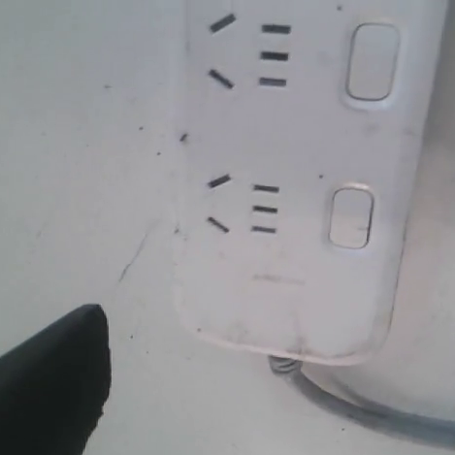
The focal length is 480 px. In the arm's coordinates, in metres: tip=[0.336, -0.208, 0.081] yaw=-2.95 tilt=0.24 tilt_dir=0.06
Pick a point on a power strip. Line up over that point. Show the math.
Power strip: pixel (308, 92)
Spot straight below the gripper: (312, 290)
Offset right in the picture ≈ -0.002 m
Offset up in the picture ≈ 0.057 m
Picture right, in the arm's axes = (cos(yaw), sin(yaw)) = (cos(-2.95), sin(-2.95)) = (-0.982, -0.190)
Picture up, in the arm's axes = (-sin(yaw), cos(yaw)) = (0.190, -0.982)
Move = offset right × picture right + offset up × picture up = -0.002 × (-0.982, -0.190) + 0.057 × (0.190, -0.982) = (0.013, -0.056) m
Goal = tip + move = (0.336, -0.208) + (0.013, -0.056) = (0.349, -0.264) m
Length of the move = √(0.013² + (-0.056)²) = 0.057 m
Already lined up (within 0.02 m)? 0.057 ≥ 0.02, so no
